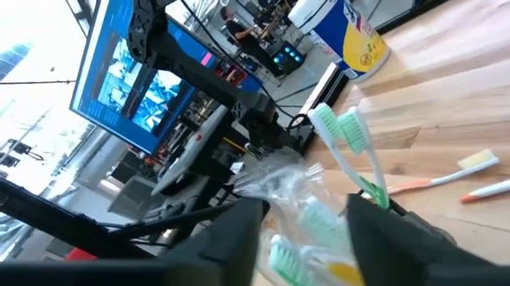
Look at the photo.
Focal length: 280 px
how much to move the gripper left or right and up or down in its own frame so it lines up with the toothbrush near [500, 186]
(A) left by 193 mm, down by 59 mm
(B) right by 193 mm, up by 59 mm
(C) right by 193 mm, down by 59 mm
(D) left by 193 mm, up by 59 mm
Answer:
C
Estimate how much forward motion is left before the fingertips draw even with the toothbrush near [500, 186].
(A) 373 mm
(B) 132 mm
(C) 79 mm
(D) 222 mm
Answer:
B
